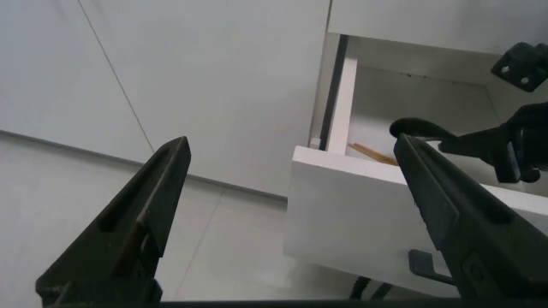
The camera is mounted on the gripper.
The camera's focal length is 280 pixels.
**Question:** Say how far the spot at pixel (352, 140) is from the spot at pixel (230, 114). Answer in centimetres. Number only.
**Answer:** 20.9

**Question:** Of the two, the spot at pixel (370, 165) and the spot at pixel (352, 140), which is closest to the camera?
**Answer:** spot at pixel (370, 165)

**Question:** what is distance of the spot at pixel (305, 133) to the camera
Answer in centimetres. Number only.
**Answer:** 46.3

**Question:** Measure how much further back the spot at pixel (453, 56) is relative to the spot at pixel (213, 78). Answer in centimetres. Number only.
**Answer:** 9.1

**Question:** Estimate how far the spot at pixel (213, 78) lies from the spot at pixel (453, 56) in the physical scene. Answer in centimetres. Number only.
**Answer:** 45.2

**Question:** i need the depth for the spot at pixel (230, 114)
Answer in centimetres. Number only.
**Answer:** 47.1

